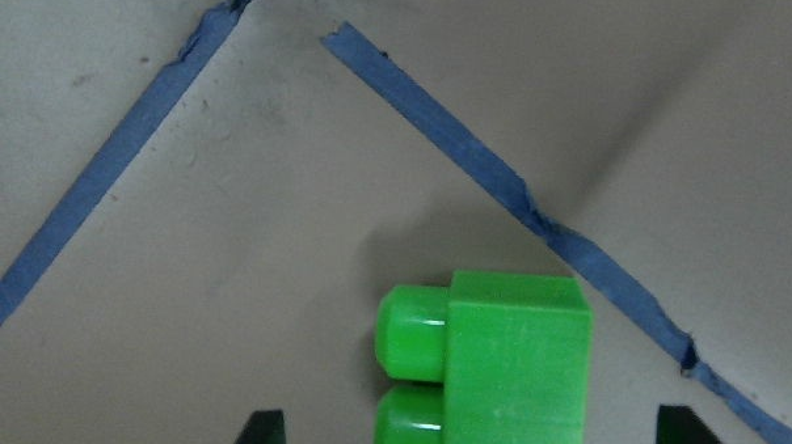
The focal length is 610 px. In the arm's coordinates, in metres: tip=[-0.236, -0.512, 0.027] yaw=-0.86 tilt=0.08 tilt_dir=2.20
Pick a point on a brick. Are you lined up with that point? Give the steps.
Brick: pixel (498, 407)
Spot straight below the gripper: (467, 417)
Error right in the image ≈ 0.009 m
Error up in the image ≈ 0.003 m
Image right, in the arm's axes = (cos(yaw), sin(yaw)) = (cos(-0.86), sin(-0.86)) = (0.652, -0.758)
Image up, in the arm's axes = (-sin(yaw), cos(yaw)) = (0.758, 0.652)
Move = error right · image right + error up · image up = 0.009 · (0.652, -0.758) + 0.003 · (0.758, 0.652) = (0.008, -0.005) m
New position = tip + move = (-0.236, -0.512) + (0.008, -0.005) = (-0.228, -0.517) m
Distance to move = √(0.008² + (-0.005)²) = 0.009 m
Lined up (within 0.02 m)? 0.009 < 0.02, so yes
